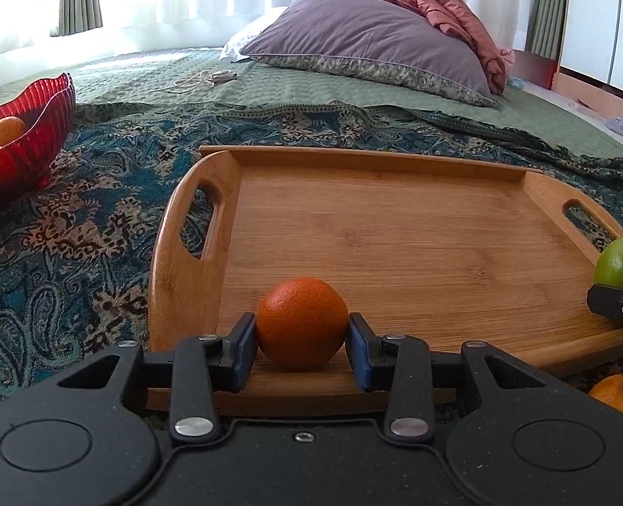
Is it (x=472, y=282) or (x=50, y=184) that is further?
(x=50, y=184)

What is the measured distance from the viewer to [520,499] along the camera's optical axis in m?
0.040

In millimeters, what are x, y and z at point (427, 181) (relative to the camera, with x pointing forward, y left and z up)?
(335, -111, 67)

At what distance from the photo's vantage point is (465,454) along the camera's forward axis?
0.171 feet

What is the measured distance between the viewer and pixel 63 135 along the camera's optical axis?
286mm

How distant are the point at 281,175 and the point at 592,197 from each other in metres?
0.406

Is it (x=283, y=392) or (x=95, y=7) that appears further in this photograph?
(x=95, y=7)

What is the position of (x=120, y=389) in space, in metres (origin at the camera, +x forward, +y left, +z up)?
(0.070, 0.042, -0.031)

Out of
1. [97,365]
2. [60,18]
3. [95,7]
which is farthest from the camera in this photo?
[95,7]

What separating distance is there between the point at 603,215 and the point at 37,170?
1.718ft

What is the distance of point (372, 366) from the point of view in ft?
0.319

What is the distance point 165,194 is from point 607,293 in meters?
0.332

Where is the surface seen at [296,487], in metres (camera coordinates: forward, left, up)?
(0.048, 0.002, -0.036)

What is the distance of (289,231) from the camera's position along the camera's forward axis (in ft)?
0.833

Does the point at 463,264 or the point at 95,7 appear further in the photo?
the point at 95,7

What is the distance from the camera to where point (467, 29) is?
0.847 m

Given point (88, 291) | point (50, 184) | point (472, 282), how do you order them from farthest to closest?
point (50, 184) > point (472, 282) > point (88, 291)

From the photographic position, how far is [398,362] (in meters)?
0.090

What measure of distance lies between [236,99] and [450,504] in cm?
63.8

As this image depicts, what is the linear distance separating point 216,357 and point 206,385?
2.4 centimetres

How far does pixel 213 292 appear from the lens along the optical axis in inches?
7.62

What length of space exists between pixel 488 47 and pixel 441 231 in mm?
898

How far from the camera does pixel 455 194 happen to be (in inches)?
12.61
